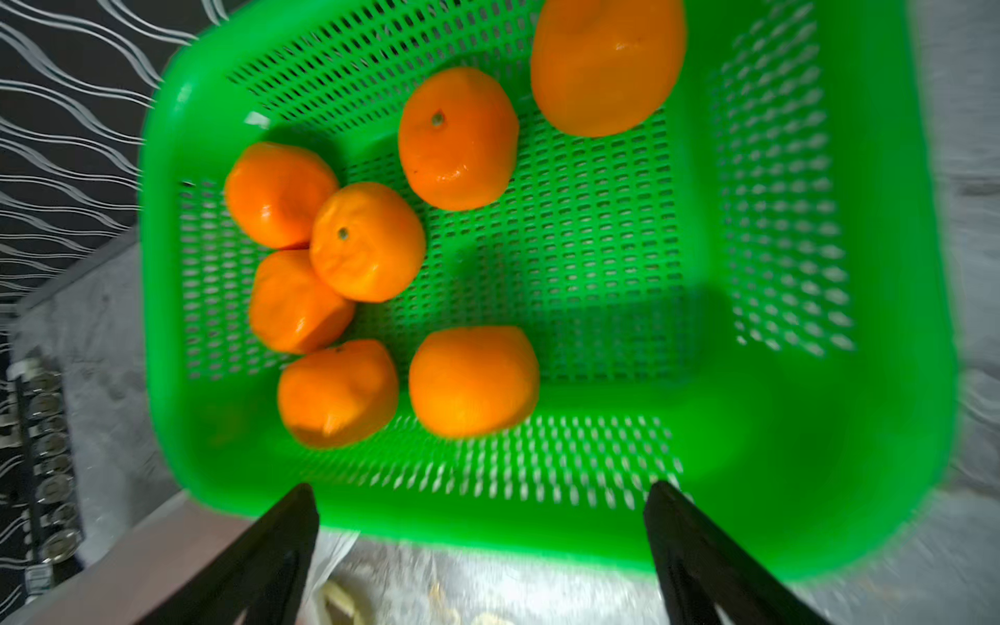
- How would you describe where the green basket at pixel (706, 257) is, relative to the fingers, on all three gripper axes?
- 12.1 centimetres to the right, 2.4 centimetres up, 12.3 centimetres forward.
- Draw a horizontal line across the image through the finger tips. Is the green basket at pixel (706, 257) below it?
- No.
